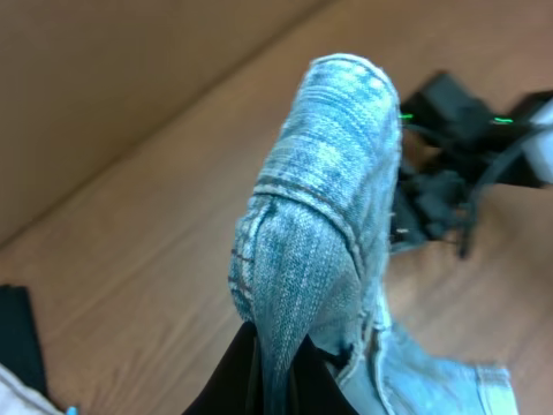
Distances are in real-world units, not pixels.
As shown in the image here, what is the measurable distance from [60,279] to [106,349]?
12.4 cm

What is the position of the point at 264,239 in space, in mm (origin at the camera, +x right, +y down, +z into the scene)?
(-3, 7, 88)

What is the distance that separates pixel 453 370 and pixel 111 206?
1.640ft

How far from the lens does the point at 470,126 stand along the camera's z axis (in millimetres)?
358

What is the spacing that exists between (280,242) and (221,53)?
1.714 ft

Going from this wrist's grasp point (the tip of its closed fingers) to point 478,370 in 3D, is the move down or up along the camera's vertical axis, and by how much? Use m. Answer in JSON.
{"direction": "down", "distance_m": 0.153}

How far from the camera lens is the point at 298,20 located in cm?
61.5

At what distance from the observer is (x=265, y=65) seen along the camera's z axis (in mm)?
599

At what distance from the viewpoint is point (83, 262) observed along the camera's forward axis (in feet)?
1.724

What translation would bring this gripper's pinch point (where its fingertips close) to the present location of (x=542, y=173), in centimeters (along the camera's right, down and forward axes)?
(22.0, -6.2, 21.2)

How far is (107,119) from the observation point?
1.599ft

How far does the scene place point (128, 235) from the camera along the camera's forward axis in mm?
531

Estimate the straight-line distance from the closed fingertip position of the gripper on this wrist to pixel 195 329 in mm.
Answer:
417

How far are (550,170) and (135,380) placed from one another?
49.9cm

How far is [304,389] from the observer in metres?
0.062

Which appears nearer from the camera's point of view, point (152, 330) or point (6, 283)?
point (152, 330)

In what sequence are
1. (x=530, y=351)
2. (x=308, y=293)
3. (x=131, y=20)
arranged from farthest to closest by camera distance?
(x=530, y=351), (x=131, y=20), (x=308, y=293)

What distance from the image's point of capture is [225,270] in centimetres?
50.1

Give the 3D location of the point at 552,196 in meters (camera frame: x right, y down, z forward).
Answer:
(0.360, -0.014, 0.486)

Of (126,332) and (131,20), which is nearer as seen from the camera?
(131,20)

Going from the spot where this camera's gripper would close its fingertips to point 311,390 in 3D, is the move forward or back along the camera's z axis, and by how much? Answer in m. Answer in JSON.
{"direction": "back", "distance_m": 0.034}

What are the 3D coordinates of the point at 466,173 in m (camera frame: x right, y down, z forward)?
(0.183, -0.033, 0.360)

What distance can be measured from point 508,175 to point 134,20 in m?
0.405

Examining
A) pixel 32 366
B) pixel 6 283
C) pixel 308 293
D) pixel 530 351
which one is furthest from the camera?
pixel 6 283

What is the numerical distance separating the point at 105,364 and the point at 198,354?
124mm

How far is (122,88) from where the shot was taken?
46.3 centimetres
